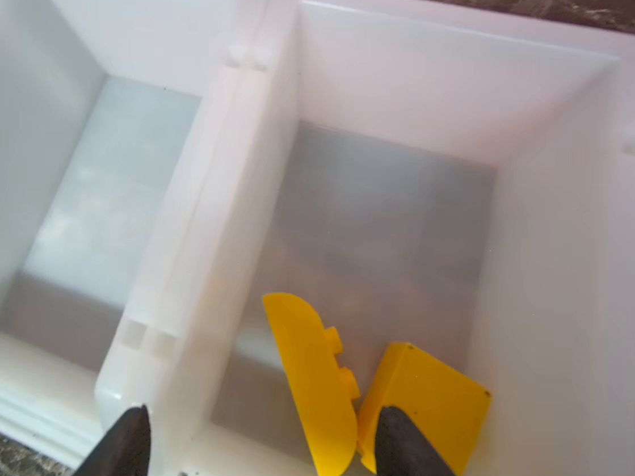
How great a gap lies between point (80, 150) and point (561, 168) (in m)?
0.222

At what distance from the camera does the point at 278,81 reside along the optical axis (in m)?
0.131

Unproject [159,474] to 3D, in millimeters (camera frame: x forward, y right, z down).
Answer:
(119, -50, 69)

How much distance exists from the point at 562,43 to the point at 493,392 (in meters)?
0.111

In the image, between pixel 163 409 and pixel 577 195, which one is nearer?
pixel 163 409

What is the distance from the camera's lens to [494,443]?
0.141m

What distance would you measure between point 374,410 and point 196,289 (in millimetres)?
80

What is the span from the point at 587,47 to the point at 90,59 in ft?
0.710

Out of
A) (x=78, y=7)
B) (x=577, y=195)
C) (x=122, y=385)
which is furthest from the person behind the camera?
(x=78, y=7)

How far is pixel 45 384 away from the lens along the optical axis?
136mm

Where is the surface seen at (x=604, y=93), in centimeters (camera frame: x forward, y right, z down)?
(12.9, 8.6, -4.2)

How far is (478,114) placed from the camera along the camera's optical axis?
16.3 centimetres

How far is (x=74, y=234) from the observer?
18.5 centimetres

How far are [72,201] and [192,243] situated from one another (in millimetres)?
127

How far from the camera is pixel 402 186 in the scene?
0.196 metres

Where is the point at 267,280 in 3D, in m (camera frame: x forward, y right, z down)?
(0.183, -0.025, 0.019)

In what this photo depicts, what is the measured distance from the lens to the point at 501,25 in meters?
0.129

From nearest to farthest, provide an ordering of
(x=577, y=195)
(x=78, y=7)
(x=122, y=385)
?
1. (x=122, y=385)
2. (x=577, y=195)
3. (x=78, y=7)

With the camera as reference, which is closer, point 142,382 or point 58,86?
point 142,382

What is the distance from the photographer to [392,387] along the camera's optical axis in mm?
146

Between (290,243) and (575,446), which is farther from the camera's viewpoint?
(290,243)

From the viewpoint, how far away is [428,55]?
0.139m

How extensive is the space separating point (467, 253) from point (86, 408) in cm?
17.1
